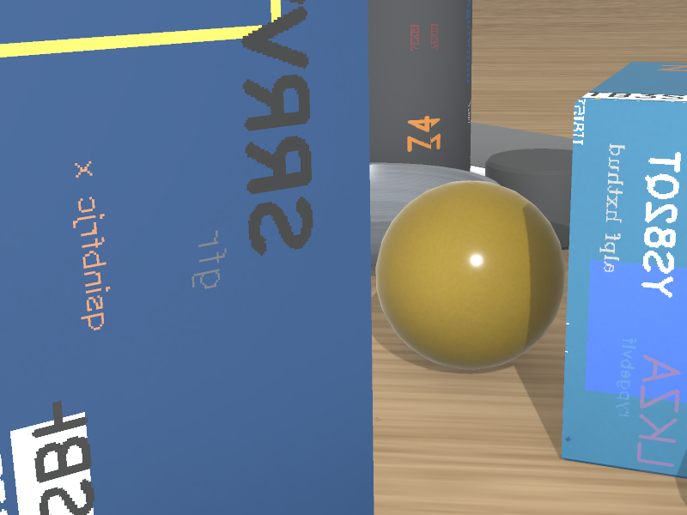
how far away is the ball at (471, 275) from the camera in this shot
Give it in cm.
24.1
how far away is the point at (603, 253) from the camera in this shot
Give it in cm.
20.5
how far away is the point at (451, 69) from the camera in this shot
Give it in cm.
39.1
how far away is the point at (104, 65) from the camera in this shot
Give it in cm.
14.4
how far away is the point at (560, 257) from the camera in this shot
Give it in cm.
25.3
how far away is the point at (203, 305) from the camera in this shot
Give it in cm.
16.0
